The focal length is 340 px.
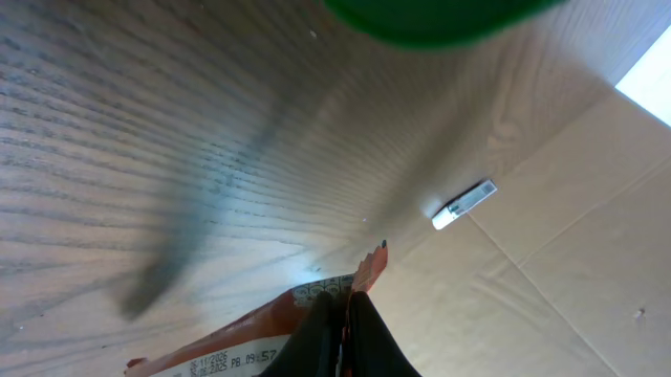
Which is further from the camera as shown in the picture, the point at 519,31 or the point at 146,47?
the point at 519,31

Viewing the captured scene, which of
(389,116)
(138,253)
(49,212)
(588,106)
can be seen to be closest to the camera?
(49,212)

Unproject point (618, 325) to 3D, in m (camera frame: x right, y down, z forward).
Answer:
(0.579, 0.281, 0.697)

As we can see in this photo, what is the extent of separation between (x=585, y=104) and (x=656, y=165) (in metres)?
0.22

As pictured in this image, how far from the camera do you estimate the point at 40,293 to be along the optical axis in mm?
121

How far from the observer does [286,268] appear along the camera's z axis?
29.2 cm

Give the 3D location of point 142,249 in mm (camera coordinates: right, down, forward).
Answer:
(-80, 25, 138)

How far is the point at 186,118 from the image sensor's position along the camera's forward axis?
98mm

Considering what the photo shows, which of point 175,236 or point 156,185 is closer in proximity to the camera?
point 156,185

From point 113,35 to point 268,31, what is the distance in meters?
0.04

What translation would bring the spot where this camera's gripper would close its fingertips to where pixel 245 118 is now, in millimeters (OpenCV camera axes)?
(-30, -57, 18)

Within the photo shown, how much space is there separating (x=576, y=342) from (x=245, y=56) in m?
0.90

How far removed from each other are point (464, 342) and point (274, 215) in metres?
0.77

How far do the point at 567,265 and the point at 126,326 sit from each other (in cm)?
82.9

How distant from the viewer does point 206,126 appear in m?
0.10

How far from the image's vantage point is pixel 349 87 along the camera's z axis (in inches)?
5.34

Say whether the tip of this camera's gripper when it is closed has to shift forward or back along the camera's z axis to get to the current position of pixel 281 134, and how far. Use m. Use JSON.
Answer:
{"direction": "forward", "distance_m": 0.037}

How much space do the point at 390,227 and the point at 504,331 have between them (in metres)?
0.53

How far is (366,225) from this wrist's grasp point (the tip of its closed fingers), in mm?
250

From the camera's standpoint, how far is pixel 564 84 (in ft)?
1.26

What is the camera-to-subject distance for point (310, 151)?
15.7 centimetres

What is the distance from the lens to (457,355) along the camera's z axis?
2.612 feet

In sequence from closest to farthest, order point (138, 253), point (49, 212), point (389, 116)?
point (49, 212), point (138, 253), point (389, 116)

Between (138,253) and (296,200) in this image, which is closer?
(138,253)

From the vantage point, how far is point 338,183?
0.21 metres

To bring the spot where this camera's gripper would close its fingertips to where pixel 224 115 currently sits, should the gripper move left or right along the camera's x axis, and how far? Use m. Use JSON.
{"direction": "left", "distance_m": 0.035}

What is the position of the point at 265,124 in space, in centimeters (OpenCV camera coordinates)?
(-2.6, -2.3, 12.2)
